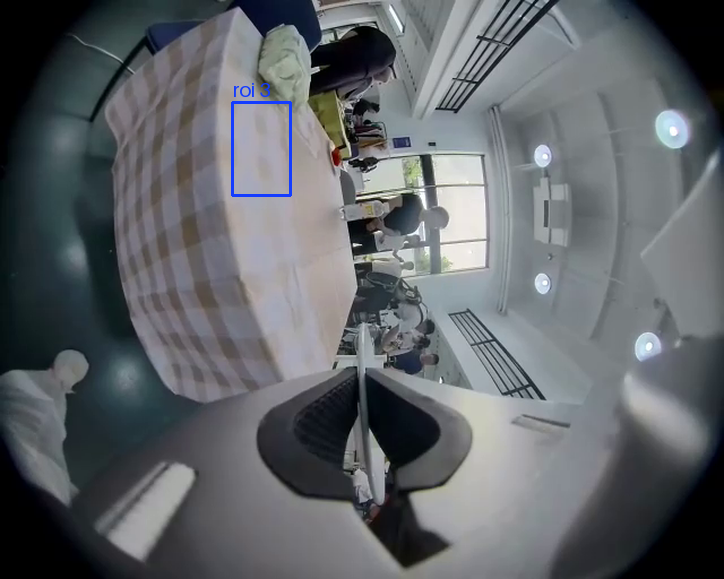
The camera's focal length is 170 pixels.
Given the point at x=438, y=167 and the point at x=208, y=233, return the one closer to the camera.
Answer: point at x=208, y=233
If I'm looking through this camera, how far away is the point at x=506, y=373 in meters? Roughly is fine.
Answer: 2.9
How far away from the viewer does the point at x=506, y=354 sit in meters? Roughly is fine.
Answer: 3.3
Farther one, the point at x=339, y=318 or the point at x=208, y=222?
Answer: point at x=339, y=318
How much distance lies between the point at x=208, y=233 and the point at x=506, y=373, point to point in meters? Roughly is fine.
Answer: 4.7
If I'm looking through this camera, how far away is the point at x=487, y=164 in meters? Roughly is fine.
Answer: 3.5
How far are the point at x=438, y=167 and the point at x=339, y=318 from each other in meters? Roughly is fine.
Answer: 5.1
